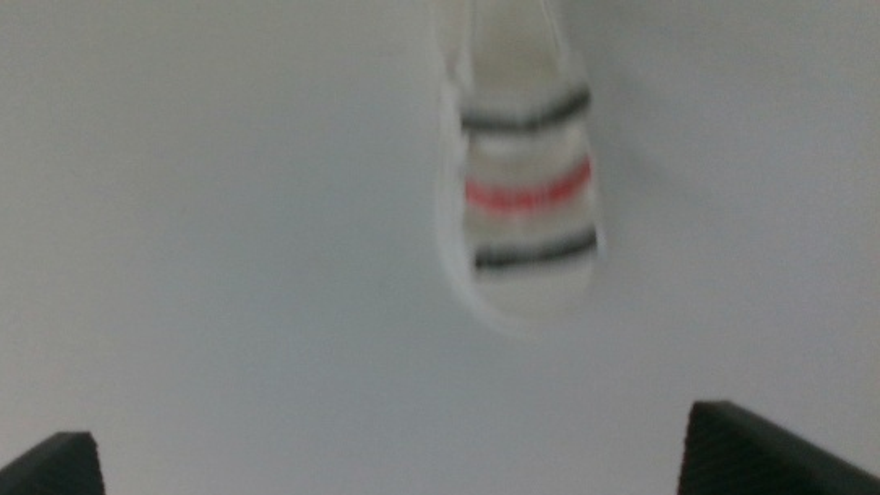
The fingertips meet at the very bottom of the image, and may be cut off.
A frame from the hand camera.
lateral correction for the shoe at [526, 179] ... right
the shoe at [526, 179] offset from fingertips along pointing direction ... 15 centimeters
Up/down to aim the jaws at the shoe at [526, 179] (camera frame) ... up
